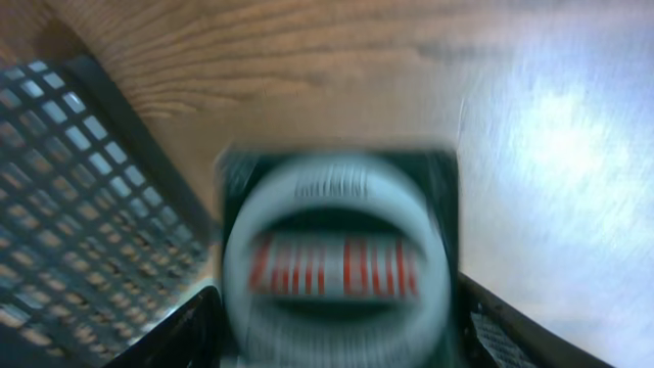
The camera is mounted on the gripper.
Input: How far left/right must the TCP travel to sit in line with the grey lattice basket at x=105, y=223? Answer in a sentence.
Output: Relative to the jaws, the side-to-side position of the grey lattice basket at x=105, y=223 is 11 inches to the left.
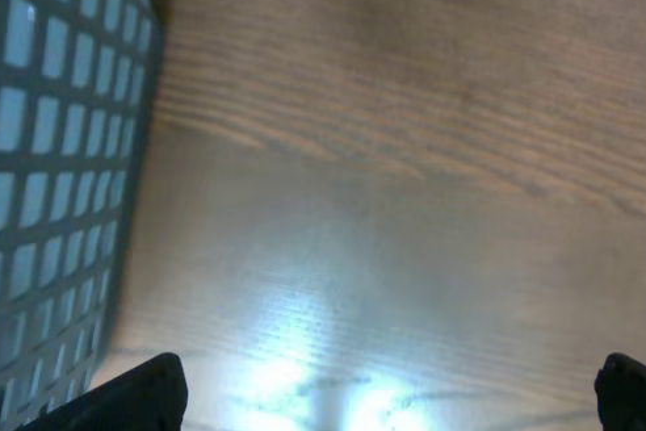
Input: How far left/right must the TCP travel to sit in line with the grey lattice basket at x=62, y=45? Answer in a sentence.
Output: Relative to the jaws, the side-to-side position of the grey lattice basket at x=62, y=45 is 6 inches to the left.
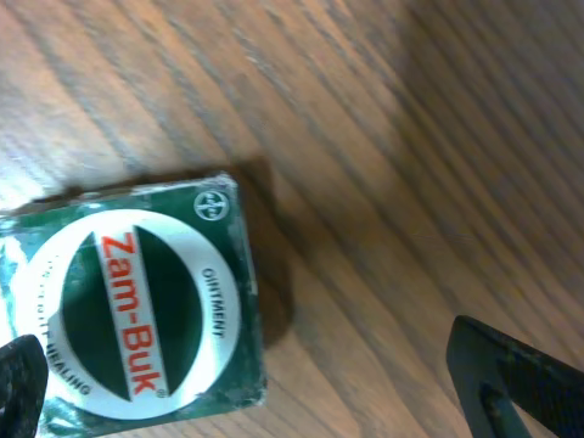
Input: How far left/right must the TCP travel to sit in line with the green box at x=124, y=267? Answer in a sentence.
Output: Relative to the jaws, the side-to-side position of the green box at x=124, y=267 is 1 inch to the left.
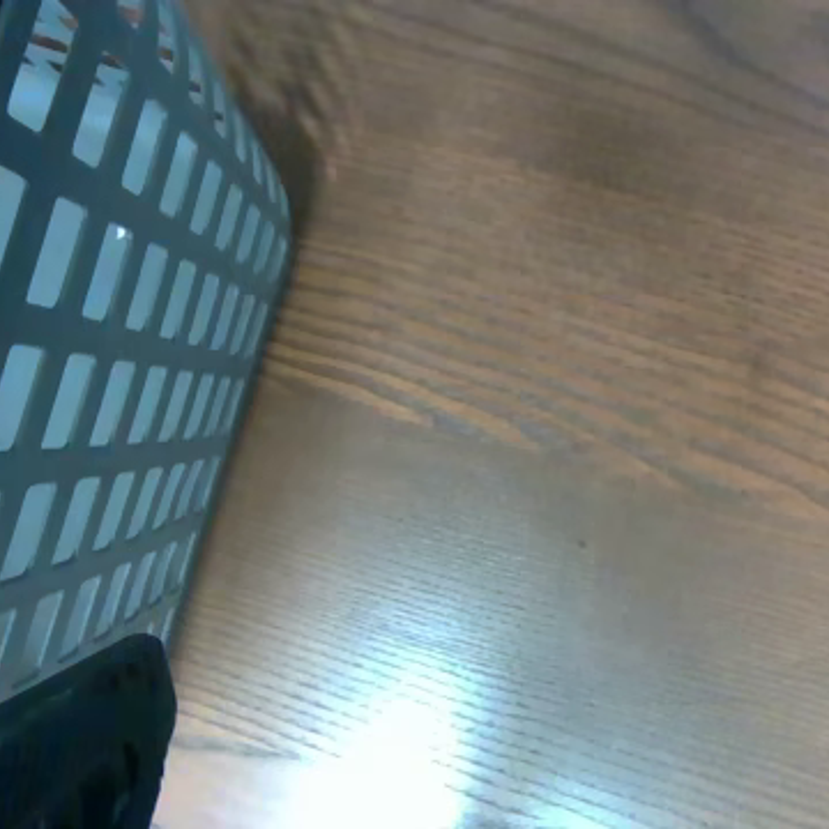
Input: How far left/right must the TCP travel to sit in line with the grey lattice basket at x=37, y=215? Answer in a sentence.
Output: Relative to the jaws, the side-to-side position of the grey lattice basket at x=37, y=215 is 4 inches to the left.
